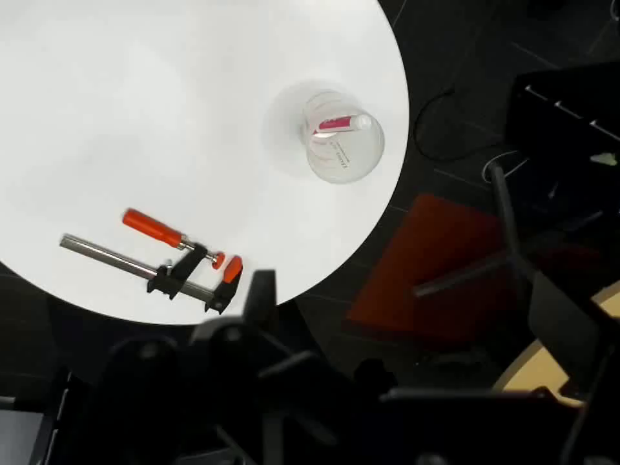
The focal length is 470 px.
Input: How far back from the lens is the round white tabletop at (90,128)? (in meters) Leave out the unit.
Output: 0.58
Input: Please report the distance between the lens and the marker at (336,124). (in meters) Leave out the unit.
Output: 0.56
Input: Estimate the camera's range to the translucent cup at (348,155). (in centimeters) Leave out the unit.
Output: 60
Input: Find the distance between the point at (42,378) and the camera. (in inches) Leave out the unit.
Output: 66
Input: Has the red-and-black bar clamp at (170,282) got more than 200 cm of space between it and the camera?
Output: Nope
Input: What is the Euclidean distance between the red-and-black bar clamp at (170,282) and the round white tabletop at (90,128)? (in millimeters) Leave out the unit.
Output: 244
